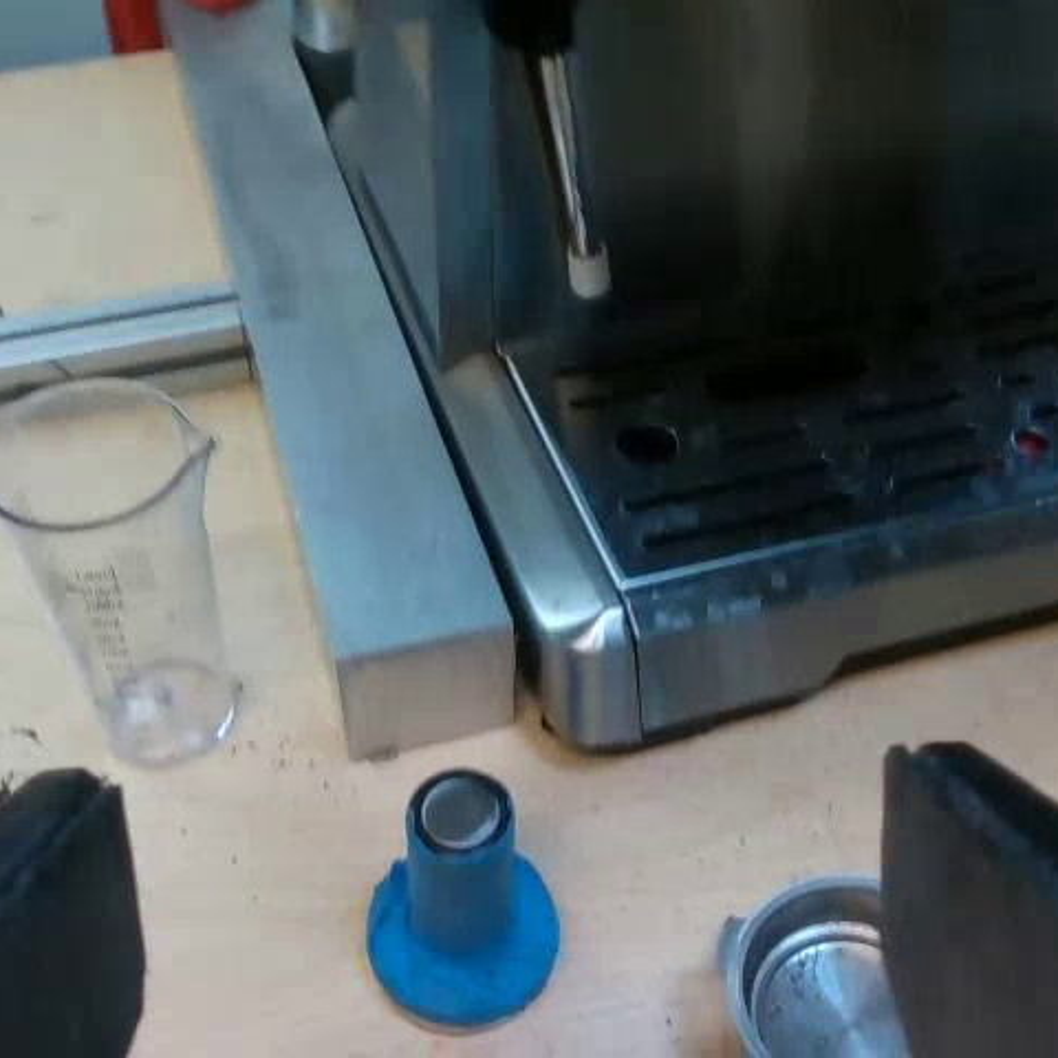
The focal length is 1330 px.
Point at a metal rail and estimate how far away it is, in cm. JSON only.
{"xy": [333, 375], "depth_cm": 44.0}
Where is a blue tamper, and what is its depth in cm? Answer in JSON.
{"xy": [461, 909], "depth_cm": 32.2}
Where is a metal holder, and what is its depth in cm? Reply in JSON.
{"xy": [816, 975], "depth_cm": 32.6}
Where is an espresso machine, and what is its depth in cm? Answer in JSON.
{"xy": [807, 441], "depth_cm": 40.8}
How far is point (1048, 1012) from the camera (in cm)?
9.1
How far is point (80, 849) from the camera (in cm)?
10.4
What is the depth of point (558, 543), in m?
0.384
